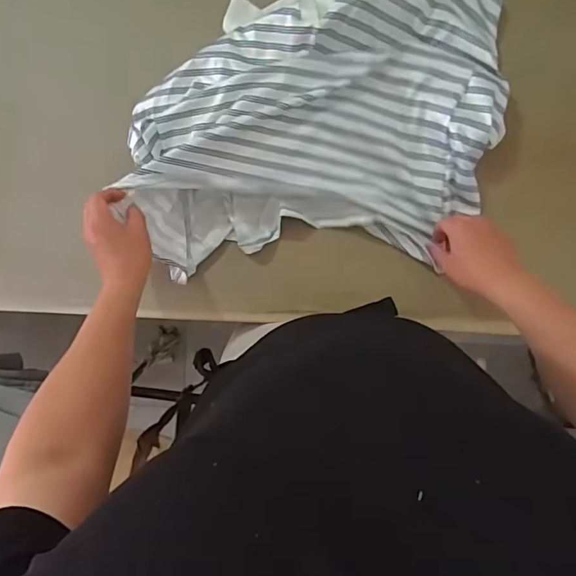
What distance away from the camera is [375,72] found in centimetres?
65.3

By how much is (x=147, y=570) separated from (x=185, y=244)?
55.2 cm

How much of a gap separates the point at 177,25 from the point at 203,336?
0.856 m

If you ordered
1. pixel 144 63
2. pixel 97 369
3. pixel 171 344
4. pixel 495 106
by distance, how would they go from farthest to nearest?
pixel 171 344, pixel 144 63, pixel 495 106, pixel 97 369

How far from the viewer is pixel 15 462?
0.387 metres

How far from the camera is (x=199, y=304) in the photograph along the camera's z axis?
2.343 feet

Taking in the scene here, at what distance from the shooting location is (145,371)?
1372mm

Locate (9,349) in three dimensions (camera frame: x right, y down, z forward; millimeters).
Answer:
(-559, 124, 920)

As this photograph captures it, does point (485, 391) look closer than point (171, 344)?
Yes

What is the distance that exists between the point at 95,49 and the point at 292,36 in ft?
1.275

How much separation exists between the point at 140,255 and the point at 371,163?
13.45 inches

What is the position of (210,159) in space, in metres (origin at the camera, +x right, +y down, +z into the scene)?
(-0.107, -0.177, 0.644)

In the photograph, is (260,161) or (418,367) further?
(260,161)

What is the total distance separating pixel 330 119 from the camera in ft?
2.166

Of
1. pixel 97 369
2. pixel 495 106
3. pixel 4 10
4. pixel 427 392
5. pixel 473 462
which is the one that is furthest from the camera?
pixel 4 10

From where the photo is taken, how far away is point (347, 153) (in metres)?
0.665

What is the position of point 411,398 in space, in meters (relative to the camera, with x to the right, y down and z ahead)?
(0.097, 0.087, 0.374)

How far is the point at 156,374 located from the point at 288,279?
81.1 cm

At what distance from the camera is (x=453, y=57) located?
0.649 metres

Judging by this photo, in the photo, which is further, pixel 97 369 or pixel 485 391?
pixel 97 369

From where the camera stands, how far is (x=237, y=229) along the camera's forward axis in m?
0.685

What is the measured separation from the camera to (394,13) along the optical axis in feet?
2.093

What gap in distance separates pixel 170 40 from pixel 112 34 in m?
0.101
